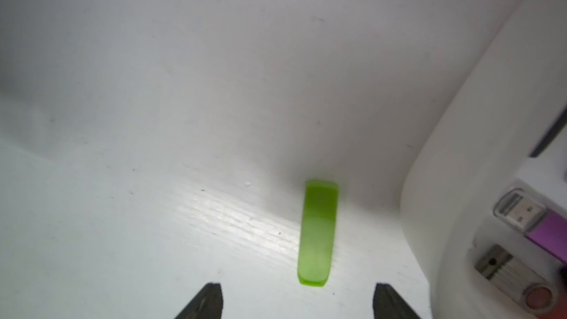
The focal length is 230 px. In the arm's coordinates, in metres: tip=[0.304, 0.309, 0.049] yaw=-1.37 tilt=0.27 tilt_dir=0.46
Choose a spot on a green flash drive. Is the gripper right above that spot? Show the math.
Green flash drive: pixel (320, 205)
Where the gripper would land: (295, 251)
Offset right in the picture: about 0.012 m
Offset up in the picture: about 0.025 m
Picture right, in the arm's axes = (cos(yaw), sin(yaw)) = (cos(-1.37), sin(-1.37)) = (0.199, -0.980)
Picture up, in the arm's axes = (-sin(yaw), cos(yaw)) = (0.980, 0.199)
Move = offset right * picture right + offset up * picture up = 0.012 * (0.199, -0.980) + 0.025 * (0.980, 0.199) = (0.027, -0.007) m
Target = tip + move = (0.304, 0.309) + (0.027, -0.007) = (0.331, 0.302) m
Length of the move = sqrt(0.027^2 + (-0.007)^2) = 0.028 m
Lined up (within 0.02 m)? 0.028 >= 0.02, so no
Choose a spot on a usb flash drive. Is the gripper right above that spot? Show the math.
Usb flash drive: pixel (546, 228)
Where the gripper would land: (295, 251)
Offset right in the picture: about 0.126 m
Offset up in the picture: about 0.017 m
Picture right, in the arm's axes = (cos(yaw), sin(yaw)) = (cos(-1.37), sin(-1.37)) = (0.199, -0.980)
Picture up, in the arm's axes = (-sin(yaw), cos(yaw)) = (0.980, 0.199)
Move = offset right * picture right + offset up * picture up = 0.126 * (0.199, -0.980) + 0.017 * (0.980, 0.199) = (0.042, -0.120) m
Target = tip + move = (0.304, 0.309) + (0.042, -0.120) = (0.346, 0.189) m
Length of the move = sqrt(0.042^2 + (-0.120)^2) = 0.127 m
Lined up (within 0.02 m)? 0.127 >= 0.02, so no
